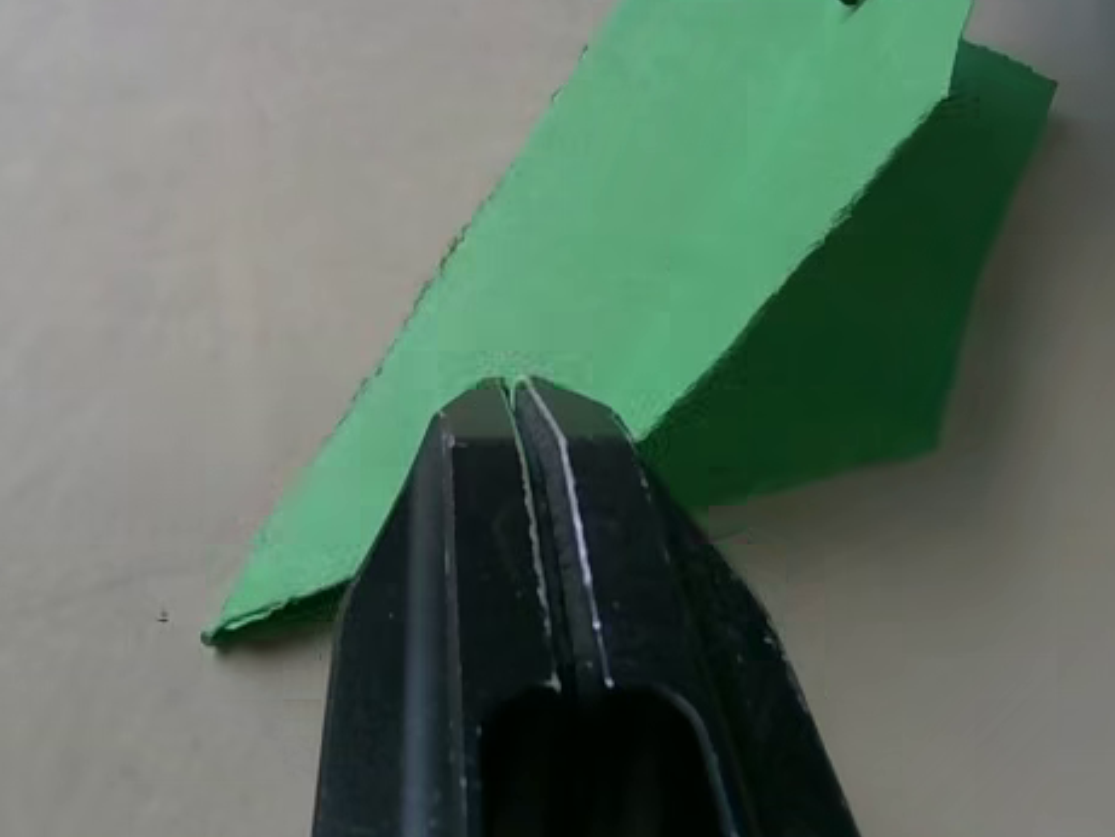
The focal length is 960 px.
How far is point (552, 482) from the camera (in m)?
0.07
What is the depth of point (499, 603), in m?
0.06
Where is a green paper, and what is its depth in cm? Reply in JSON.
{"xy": [758, 291], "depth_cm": 11.2}
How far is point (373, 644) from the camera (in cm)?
6.3
